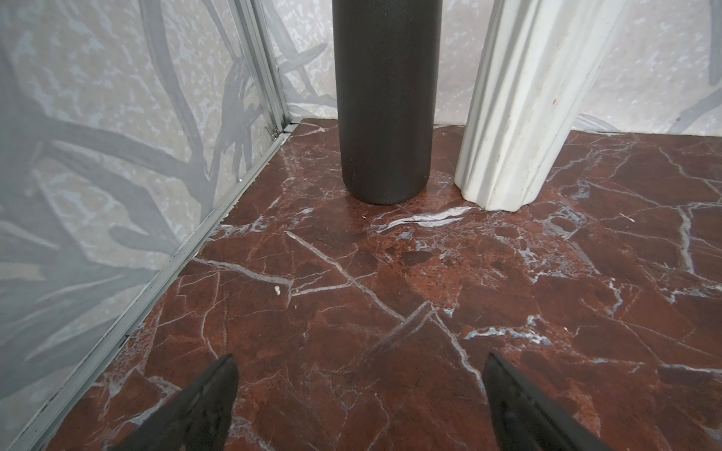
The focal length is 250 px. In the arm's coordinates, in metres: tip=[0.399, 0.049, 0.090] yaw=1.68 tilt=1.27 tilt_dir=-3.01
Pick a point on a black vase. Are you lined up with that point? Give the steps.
Black vase: at (385, 98)
Where the gripper would land, going straight down: (366, 421)
Offset right in the image ≈ 0.025 m
Offset up in the image ≈ 0.172 m
Image right, in the arm's axes = (cos(yaw), sin(yaw)) = (cos(1.68), sin(1.68)) = (-0.109, 0.994)
Image up, in the arm's axes = (-sin(yaw), cos(yaw)) = (-0.994, -0.109)
Move = offset right × image right + offset up × image up = 0.025 × (-0.109, 0.994) + 0.172 × (-0.994, -0.109) = (-0.174, 0.006) m
Target = tip + move = (0.399, 0.049) + (-0.174, 0.006) = (0.225, 0.055) m
Distance to move = √((-0.174)² + 0.006²) = 0.174 m
Lined up (within 0.02 m)? 0.174 ≥ 0.02, so no
